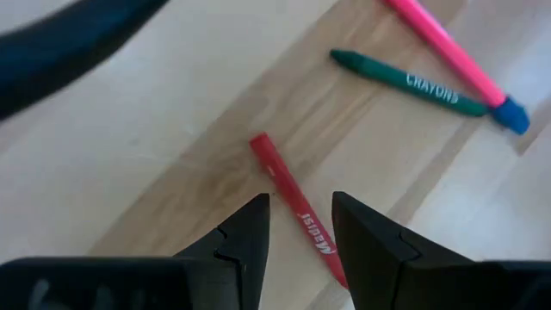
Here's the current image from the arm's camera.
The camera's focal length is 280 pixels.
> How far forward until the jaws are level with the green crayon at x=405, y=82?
around 0.036 m
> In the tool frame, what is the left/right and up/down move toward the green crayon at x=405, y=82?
0.049 m to the right, then 0.044 m up
